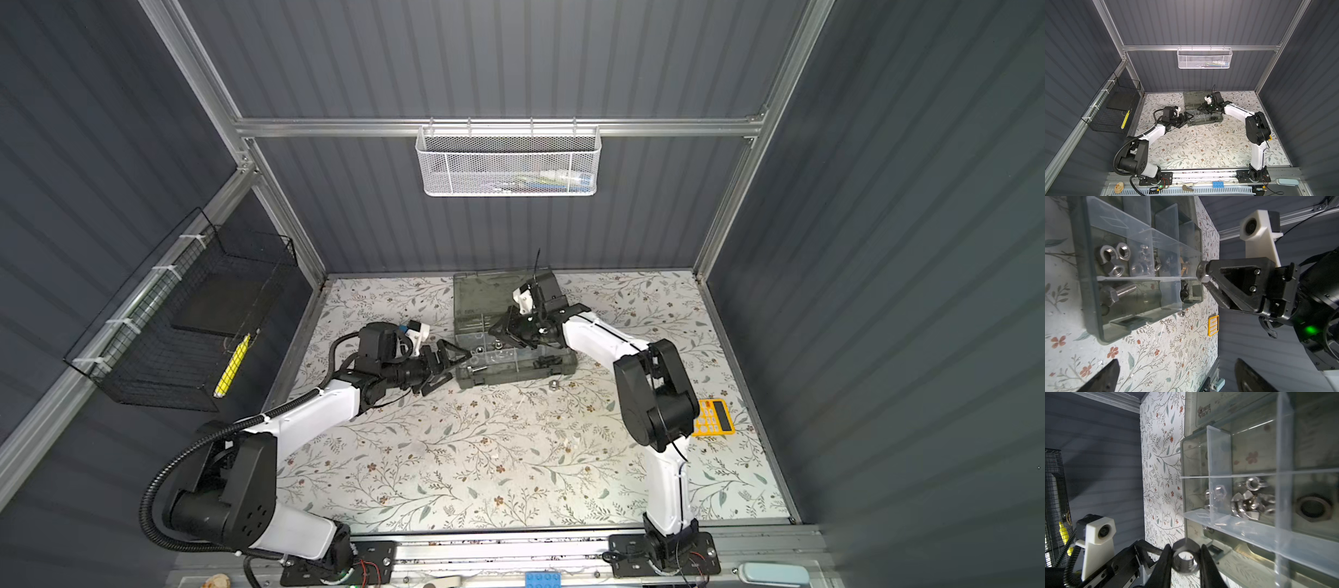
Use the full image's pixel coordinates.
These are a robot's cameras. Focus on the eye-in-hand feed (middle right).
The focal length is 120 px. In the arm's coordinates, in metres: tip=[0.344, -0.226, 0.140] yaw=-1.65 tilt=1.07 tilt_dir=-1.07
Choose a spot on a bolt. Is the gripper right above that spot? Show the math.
Bolt: at (1120, 293)
Spot straight below the gripper: (1100, 340)
Offset right in the picture: about 0.015 m
Offset up in the picture: about 0.062 m
Picture right, in the arm's axes = (cos(yaw), sin(yaw)) = (cos(-1.65), sin(-1.65)) = (-0.079, -0.997)
Picture up, in the arm's axes = (-sin(yaw), cos(yaw)) = (0.997, -0.079)
Move = offset right * picture right + offset up * picture up = 0.015 * (-0.079, -0.997) + 0.062 * (0.997, -0.079) = (0.061, -0.020) m
New position = tip + move = (0.344, -0.226) + (0.061, -0.020) = (0.405, -0.246) m
Length of the move = sqrt(0.061^2 + (-0.020)^2) = 0.064 m
Lined up (within 0.02 m)? 0.064 >= 0.02, so no
